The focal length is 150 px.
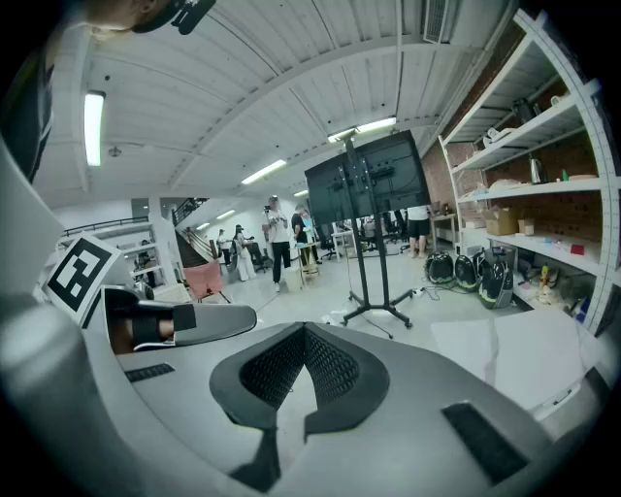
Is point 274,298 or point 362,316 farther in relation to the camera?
point 274,298

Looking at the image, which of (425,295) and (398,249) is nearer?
(425,295)

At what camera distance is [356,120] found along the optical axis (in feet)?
7.49

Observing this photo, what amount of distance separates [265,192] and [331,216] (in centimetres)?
411.2

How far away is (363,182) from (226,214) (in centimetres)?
472.7

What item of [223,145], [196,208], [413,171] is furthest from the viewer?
[196,208]

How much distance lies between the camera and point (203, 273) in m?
2.08

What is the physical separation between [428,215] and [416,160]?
234.8 cm

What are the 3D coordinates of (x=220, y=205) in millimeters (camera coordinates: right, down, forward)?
(-2907, -1488, 4426)

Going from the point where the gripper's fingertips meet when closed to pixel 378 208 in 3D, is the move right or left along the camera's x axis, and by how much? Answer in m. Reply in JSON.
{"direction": "right", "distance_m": 0.661}

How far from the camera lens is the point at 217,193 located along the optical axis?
3.73 metres

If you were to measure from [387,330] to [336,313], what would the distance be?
607mm

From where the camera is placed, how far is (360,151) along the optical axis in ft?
4.11

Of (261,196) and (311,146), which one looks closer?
(311,146)

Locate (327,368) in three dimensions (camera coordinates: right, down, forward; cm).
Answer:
(1.2, 7.2, 7.5)

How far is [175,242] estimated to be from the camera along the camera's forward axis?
12.632ft

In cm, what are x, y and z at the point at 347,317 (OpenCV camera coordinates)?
(38.8, 65.5, 130.7)

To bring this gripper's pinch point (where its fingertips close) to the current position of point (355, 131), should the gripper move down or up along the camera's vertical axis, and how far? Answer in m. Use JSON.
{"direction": "up", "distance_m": 1.188}

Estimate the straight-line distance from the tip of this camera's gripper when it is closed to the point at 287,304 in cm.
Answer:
208.6

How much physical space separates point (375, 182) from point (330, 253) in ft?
10.90

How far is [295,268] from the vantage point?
2474 mm

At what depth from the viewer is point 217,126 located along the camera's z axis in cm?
164.1

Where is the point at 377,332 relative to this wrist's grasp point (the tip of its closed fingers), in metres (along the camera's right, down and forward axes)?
(0.621, 0.669, 1.003)

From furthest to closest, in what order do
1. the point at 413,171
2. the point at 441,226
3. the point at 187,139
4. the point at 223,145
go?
the point at 441,226, the point at 223,145, the point at 187,139, the point at 413,171

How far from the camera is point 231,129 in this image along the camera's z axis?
182.7 cm

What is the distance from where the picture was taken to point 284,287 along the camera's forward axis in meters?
2.76

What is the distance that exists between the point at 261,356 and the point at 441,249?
3.91 m
